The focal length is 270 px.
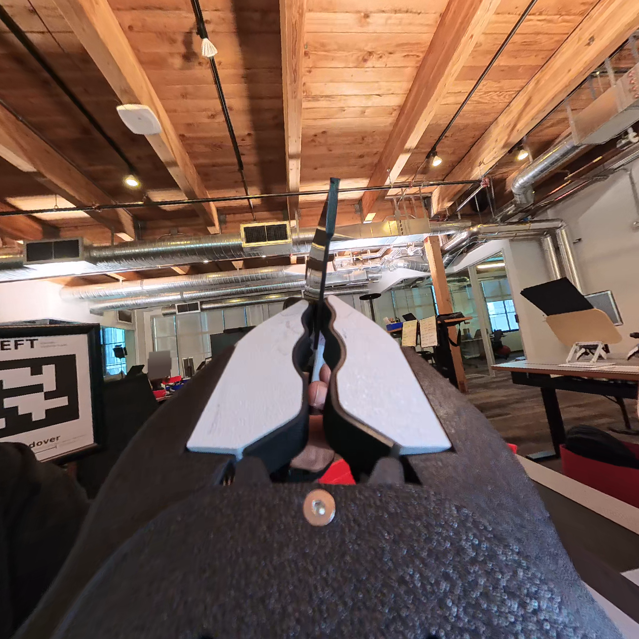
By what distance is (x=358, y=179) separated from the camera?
403.7cm

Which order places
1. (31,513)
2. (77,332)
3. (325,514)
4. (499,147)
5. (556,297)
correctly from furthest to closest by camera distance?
(499,147) > (556,297) > (77,332) > (31,513) > (325,514)

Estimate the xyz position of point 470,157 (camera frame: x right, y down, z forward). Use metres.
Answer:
(2.062, -2.207, 3.655)

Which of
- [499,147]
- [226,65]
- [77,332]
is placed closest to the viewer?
[77,332]

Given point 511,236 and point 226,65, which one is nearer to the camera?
point 226,65

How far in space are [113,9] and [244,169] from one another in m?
1.713

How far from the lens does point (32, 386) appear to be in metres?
0.571

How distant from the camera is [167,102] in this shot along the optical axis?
8.072 feet

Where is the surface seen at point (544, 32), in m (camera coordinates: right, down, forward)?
(1.947, -2.478, 2.315)

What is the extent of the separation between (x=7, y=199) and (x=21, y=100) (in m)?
1.661

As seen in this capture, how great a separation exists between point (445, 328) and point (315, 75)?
117.37 inches

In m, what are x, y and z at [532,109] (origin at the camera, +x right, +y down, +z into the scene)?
(2.179, -2.151, 2.744)

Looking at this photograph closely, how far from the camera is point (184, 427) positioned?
6.8 centimetres

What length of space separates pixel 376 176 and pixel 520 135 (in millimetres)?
1656

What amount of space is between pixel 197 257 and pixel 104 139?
5.080ft

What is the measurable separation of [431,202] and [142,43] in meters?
4.255

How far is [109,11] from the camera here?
1.754 m

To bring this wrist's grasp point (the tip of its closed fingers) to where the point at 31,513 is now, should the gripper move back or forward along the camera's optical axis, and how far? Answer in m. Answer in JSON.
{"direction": "forward", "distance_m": 0.146}

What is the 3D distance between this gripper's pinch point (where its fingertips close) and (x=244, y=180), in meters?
4.028

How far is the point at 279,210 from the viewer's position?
4524mm

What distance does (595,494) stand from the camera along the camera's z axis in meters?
0.469

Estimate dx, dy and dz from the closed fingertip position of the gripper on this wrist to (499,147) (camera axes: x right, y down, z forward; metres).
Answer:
(2.140, -2.039, 3.044)

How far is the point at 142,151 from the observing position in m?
2.938

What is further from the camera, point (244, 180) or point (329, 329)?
point (244, 180)

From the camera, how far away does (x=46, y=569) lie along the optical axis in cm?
27.8

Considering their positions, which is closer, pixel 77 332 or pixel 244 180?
pixel 77 332

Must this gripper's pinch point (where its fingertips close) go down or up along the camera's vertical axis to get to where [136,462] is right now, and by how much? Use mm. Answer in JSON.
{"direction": "down", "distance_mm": 41}
